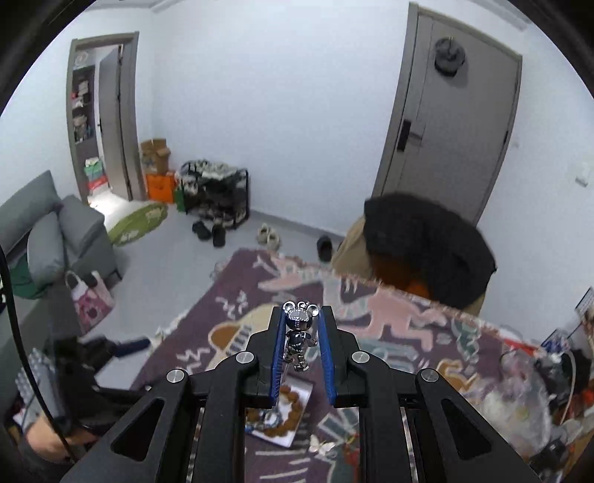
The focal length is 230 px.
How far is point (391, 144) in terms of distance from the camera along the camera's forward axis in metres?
1.34

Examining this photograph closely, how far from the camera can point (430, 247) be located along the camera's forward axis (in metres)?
0.62

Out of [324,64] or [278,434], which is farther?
[324,64]

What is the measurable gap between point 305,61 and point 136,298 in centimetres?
200.2

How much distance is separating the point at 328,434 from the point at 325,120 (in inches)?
65.72

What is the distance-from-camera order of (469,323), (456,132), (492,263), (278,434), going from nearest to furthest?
(278,434)
(469,323)
(492,263)
(456,132)

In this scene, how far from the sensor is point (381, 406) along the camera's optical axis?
0.05 meters

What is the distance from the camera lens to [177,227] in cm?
189.5

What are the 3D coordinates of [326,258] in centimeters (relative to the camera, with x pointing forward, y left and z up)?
(178.0, -20.0, -1.8)

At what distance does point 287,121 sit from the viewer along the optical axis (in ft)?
4.85

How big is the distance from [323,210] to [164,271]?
134.0 cm

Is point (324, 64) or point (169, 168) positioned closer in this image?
point (324, 64)

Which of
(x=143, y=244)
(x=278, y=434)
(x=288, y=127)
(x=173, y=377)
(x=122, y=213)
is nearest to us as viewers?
(x=173, y=377)

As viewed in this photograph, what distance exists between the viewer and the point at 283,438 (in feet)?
0.88

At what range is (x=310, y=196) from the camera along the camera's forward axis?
1.80 m

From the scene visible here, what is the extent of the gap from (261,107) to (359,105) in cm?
73.4

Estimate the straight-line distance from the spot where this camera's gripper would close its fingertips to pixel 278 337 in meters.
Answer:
0.04

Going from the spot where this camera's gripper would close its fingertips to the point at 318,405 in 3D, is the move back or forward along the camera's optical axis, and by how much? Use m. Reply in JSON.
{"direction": "forward", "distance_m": 0.197}

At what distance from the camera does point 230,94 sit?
1444mm

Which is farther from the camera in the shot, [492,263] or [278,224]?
[278,224]

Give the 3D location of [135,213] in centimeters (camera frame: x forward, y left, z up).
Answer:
(200.0, 180.8, 45.9)

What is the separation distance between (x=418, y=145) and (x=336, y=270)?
1180 millimetres

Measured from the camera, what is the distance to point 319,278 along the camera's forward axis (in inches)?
21.42

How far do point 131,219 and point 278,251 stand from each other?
1674mm

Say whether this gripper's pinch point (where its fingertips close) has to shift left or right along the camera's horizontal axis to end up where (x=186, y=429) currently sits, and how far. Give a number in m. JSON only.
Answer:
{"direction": "left", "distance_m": 0.036}

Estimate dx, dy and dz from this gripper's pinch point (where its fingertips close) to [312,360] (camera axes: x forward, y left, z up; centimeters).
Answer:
(26.6, -2.2, -15.9)

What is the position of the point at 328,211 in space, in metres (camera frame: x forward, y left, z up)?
(1.833, -0.230, 0.362)
